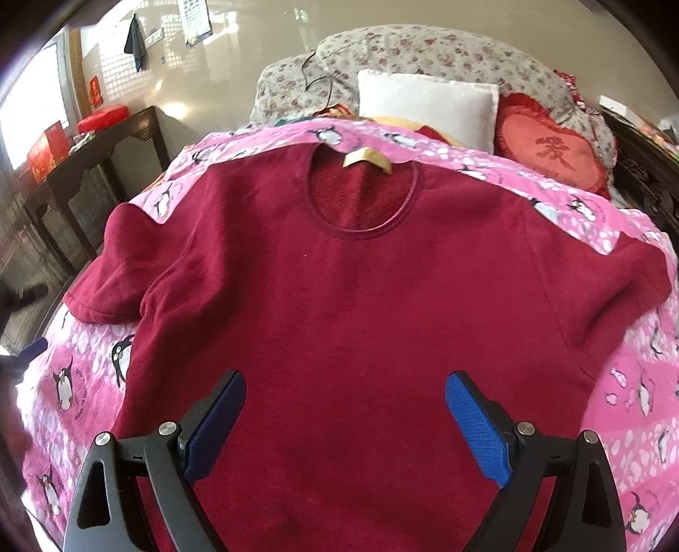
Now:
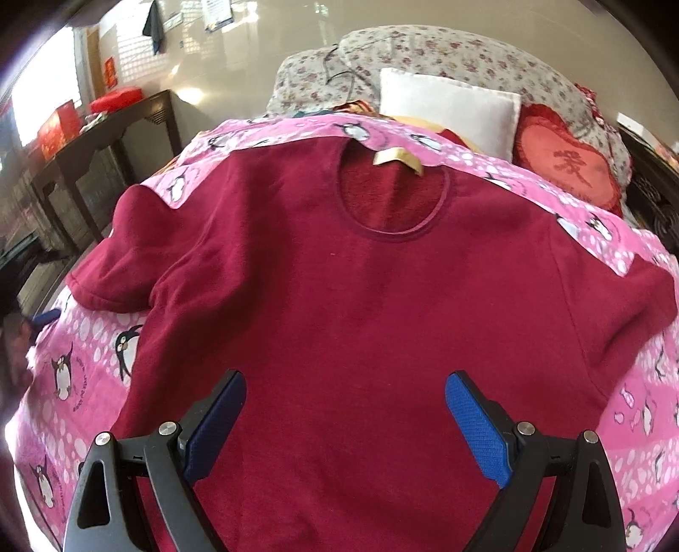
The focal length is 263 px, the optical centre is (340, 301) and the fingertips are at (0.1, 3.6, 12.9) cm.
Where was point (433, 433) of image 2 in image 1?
[413, 426]
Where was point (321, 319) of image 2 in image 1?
[298, 319]
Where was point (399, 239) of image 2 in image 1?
[367, 236]
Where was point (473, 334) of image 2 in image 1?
[445, 324]
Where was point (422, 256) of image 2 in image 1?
[391, 251]
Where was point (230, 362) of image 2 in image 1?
[215, 364]
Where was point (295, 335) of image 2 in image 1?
[274, 335]
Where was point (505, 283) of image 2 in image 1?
[477, 271]
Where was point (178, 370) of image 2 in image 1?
[167, 373]
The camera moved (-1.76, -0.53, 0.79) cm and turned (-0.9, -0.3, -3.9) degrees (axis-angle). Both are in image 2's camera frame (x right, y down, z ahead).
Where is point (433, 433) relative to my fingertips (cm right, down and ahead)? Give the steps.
Match in image 1: (413, 426)
Lens distortion: too large to triangulate
Estimated depth ≈ 13.0 cm
Right of the camera ≈ 5.3 cm
Down from the camera ≈ 7.6 cm
From the fingertips = (right, down, depth) - fingertips = (5.3, 7.6, 13.0) - (0.1, 3.6, 12.9) = (5.2, 4.0, 0.1) cm
Between the fingers? no
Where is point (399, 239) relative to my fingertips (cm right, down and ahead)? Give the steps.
Match in image 1: (367, 236)
Lens distortion: small
Corrected for the turn = (367, 236) rotated by (0.9, 0.3, 3.9) degrees = (373, 234)
Disparity in x = 373 - 399 = -26 px
Pixels from centre = 373 - 340 = 33 px
Depth = (focal length · move right - pixels from centre · move ahead) / disparity = (263 · (-1.76) - 33 · 0.79) / (-26) = (-462.88 - 26.07) / (-26) = -488.95 / (-26) = 18.8 cm
Right of the camera ≈ 4.4 cm
Down from the camera ≈ -4.5 cm
From the fingertips = (right, down, depth) - fingertips = (4.4, -4.5, 18.8) - (0.1, 3.6, 12.9) = (4.3, -8.1, 5.9) cm
Between the fingers? no
